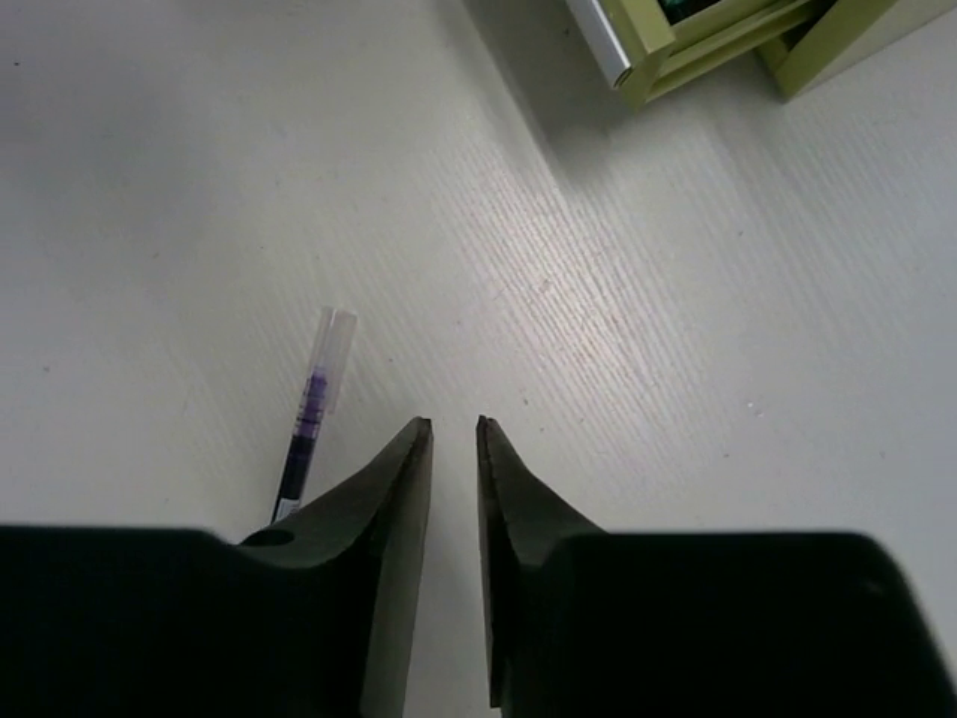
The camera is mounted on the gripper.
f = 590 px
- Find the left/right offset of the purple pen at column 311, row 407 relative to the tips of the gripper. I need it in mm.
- Left: 66 mm.
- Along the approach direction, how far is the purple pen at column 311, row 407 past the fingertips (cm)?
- 6.4 cm.
